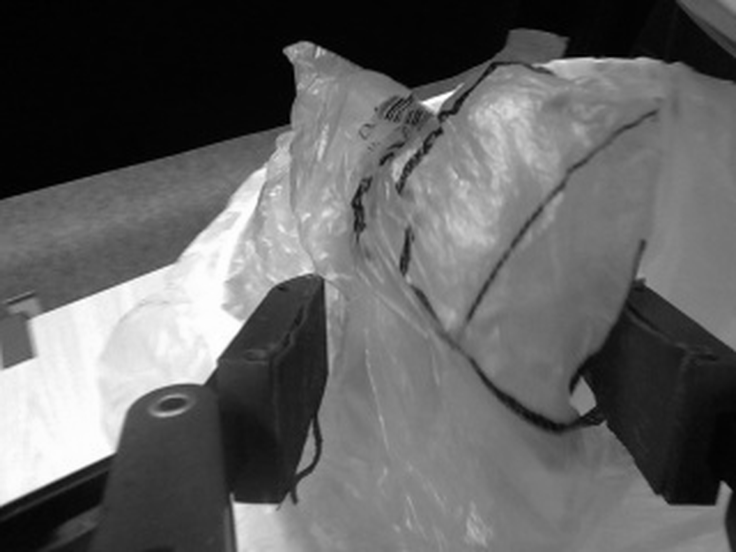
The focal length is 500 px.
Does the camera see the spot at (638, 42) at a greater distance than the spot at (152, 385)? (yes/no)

yes

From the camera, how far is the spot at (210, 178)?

1359 mm

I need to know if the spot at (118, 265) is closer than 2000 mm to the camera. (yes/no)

yes

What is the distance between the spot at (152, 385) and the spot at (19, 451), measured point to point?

286 mm

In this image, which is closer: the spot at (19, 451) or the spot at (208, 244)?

the spot at (208, 244)

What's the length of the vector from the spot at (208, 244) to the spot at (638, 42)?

1662 mm

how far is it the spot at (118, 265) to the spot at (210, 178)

325 mm

